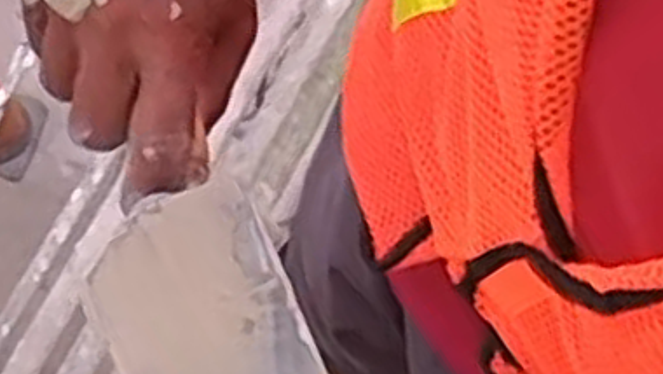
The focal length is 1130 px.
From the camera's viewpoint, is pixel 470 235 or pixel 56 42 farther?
pixel 56 42

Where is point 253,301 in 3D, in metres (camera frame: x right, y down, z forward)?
(-0.028, 0.041, 0.407)

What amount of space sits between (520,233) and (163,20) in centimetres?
16.4

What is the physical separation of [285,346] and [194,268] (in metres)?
0.049

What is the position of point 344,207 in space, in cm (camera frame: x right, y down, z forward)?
(0.7, 1.2, 65.4)

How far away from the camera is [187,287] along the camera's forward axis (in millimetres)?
423

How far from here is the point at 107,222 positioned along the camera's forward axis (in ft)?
7.076

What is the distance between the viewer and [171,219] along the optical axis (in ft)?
1.385

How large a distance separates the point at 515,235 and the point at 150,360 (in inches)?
5.92

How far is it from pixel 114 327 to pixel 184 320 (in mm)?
33

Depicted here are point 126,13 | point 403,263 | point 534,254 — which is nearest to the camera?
point 534,254

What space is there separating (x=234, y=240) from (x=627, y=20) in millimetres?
184

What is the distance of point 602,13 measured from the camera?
27.4 centimetres

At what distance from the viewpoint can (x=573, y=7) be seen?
0.922 ft

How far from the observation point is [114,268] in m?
0.437

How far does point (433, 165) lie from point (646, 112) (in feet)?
0.599

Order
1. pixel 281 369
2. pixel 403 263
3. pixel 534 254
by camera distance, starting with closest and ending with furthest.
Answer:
pixel 534 254 → pixel 281 369 → pixel 403 263

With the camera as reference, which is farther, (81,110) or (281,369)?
(81,110)

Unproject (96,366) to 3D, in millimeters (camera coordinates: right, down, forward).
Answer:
(-459, 350, 2179)

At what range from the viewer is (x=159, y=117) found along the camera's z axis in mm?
439

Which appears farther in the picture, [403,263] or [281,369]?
[403,263]

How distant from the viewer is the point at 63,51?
468mm

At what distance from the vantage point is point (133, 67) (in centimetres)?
44.8
